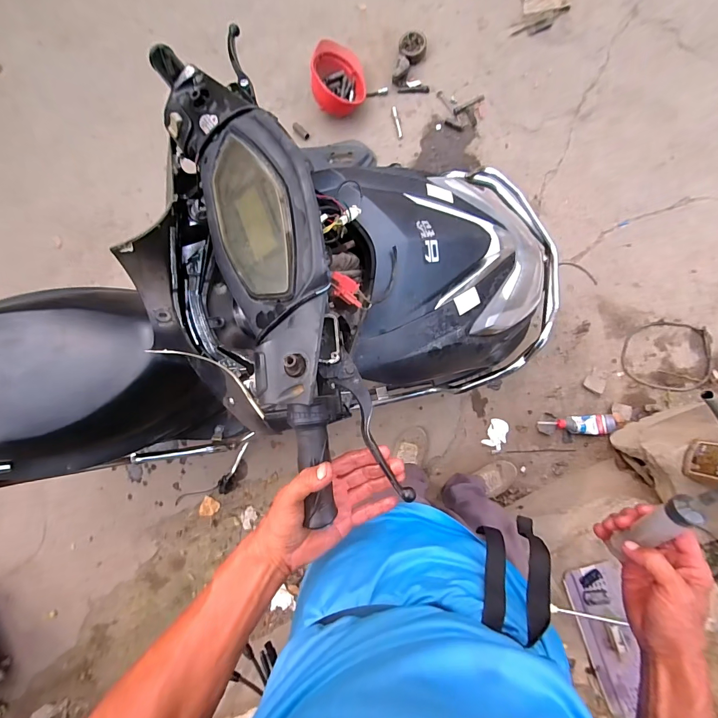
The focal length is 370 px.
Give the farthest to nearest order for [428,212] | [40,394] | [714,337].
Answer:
1. [714,337]
2. [40,394]
3. [428,212]

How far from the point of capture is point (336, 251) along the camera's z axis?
0.53 m

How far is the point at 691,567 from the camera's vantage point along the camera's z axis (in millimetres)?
392

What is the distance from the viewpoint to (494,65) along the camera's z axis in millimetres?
1384

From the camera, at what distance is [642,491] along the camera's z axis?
1016 mm

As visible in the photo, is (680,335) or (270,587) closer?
(270,587)

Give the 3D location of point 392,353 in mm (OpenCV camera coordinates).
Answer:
(51, -8, 558)

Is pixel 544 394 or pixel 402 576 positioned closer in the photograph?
pixel 402 576

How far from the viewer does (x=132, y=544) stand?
1495 mm

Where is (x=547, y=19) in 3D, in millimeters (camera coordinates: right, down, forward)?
(686, -1235, 1346)

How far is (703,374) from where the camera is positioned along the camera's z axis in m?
1.26

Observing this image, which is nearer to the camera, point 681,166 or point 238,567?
point 238,567

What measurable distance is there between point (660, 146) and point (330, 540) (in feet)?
5.43

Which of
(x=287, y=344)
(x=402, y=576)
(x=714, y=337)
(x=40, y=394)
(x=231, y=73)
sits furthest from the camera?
(x=231, y=73)

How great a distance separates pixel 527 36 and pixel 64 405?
1.87 m

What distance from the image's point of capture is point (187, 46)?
1549mm

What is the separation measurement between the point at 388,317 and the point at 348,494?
0.26m

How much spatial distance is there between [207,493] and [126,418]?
733 millimetres

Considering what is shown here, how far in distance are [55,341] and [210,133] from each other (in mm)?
590

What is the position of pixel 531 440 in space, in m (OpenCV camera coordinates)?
(0.616, 0.292, 1.324)

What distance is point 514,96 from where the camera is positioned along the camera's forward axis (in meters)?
1.38

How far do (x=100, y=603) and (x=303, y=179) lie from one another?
1.90 m

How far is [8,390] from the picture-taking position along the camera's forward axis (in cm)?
73.8
